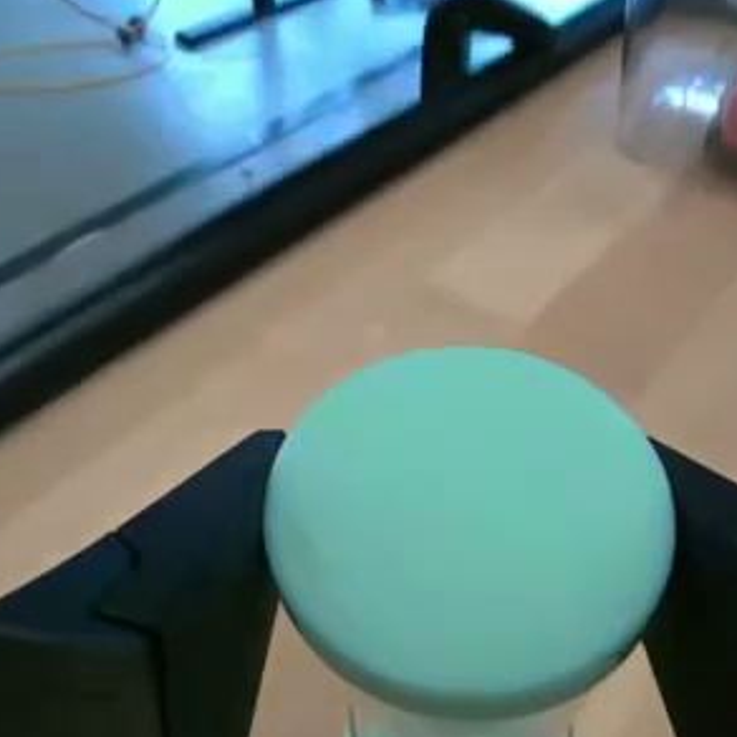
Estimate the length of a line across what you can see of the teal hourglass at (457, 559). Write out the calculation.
Physical size: about 4.2 cm
Edge pixels: (268, 559), (672, 559)
Size in pixels = 672 - 268 = 404 px
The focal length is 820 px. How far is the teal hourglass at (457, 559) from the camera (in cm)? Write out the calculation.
Distance = focal length * physical size / size in pixels = 820 * 4.2 / 404 = 8.5 cm
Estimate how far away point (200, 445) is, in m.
0.254
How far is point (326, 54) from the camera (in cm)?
264.7
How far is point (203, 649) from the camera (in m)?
0.071
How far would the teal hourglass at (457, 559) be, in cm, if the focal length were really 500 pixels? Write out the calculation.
Distance = focal length * physical size / size in pixels = 500 * 4.2 / 404 = 5.2 cm
